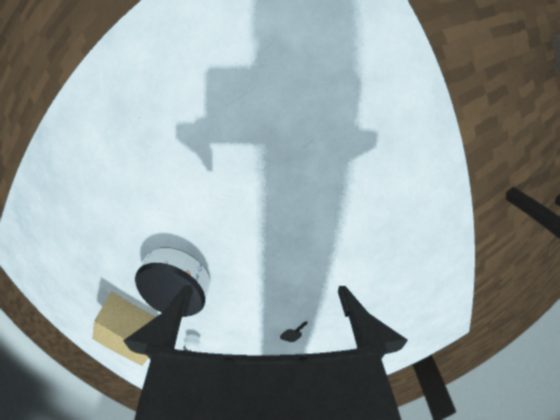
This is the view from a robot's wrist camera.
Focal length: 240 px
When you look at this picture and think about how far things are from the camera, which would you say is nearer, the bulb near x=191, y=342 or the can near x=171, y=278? The can is the nearer one.
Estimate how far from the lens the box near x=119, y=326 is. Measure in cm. The camera is 25.1 cm from the box near x=119, y=326.
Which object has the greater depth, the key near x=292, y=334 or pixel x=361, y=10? It would be the key near x=292, y=334.
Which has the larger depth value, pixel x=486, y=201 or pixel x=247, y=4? Pixel x=486, y=201.
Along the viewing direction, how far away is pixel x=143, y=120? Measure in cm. Roughly 18.5 cm from the viewpoint.
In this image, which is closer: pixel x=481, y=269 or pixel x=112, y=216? It's pixel x=112, y=216.
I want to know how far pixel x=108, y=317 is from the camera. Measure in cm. It's about 24.8 cm away.
